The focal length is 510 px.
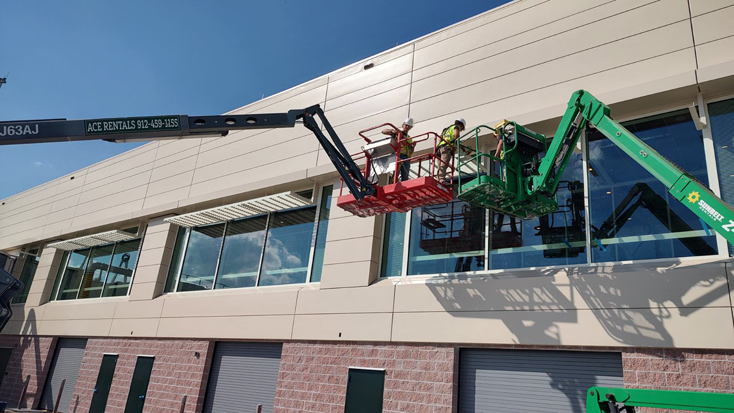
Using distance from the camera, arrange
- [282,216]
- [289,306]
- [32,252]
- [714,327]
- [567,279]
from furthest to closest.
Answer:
[32,252]
[282,216]
[289,306]
[567,279]
[714,327]

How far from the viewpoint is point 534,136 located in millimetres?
9273

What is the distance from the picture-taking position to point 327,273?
11828 mm

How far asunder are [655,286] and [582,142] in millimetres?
3041

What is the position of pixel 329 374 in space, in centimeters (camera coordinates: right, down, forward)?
(-80, 358, 1080)

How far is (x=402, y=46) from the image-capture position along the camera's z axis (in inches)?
520

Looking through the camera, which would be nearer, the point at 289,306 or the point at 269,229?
the point at 289,306

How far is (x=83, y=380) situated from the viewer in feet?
54.1

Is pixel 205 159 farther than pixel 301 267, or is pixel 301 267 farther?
pixel 205 159

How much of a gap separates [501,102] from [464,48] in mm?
1980

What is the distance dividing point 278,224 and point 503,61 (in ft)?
24.3

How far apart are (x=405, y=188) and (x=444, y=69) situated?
447 centimetres

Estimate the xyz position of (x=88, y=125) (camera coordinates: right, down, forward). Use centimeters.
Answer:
(-527, -153, 958)

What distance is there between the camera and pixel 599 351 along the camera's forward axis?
320 inches

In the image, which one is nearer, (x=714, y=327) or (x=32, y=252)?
(x=714, y=327)

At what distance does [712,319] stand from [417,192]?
4.75m

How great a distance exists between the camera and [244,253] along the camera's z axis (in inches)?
584

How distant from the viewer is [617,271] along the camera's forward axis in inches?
326

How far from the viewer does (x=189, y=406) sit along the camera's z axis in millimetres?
13109

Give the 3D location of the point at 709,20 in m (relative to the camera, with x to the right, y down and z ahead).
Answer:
(5.88, -3.20, 8.69)

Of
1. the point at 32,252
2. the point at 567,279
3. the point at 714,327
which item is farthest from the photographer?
the point at 32,252

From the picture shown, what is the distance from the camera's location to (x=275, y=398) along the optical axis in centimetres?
1144

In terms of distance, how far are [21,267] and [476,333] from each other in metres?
23.2
